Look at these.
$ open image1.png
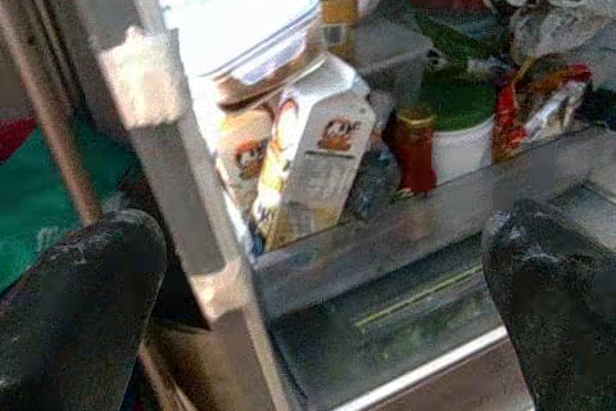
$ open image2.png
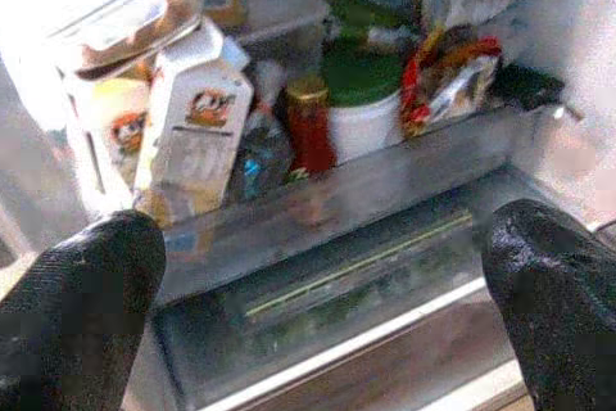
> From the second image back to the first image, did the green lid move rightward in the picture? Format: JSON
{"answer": "yes"}
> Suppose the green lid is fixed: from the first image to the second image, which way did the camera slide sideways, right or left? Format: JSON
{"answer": "right"}
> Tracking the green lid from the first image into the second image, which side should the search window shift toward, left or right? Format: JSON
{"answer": "left"}
